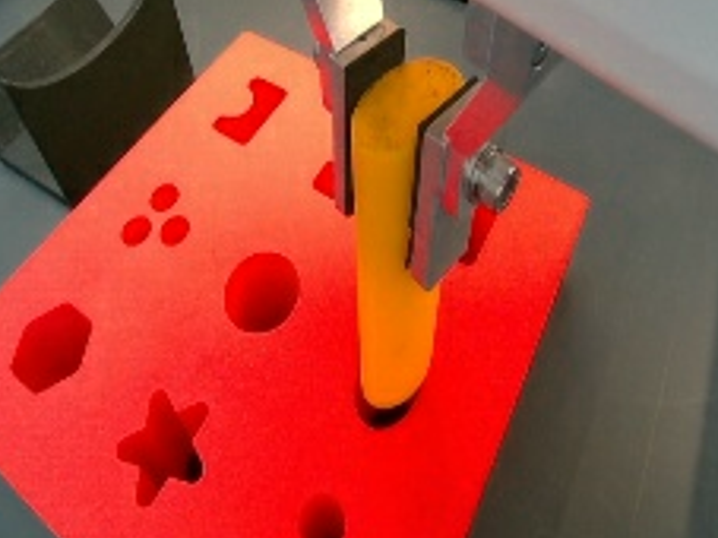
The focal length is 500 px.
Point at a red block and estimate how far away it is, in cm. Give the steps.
Pixel: (169, 381)
Opposite edges: (23, 268), (478, 490)
Size in pixels = sqrt((478 - 23)**2 + (490 - 268)**2) = 506 px
True size ~ 22.6 cm
Depth = focal length * true size / size in pixels = 500 * 22.6 / 506 = 22.3 cm
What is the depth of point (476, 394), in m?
0.204
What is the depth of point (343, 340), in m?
0.217
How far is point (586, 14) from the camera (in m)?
0.062
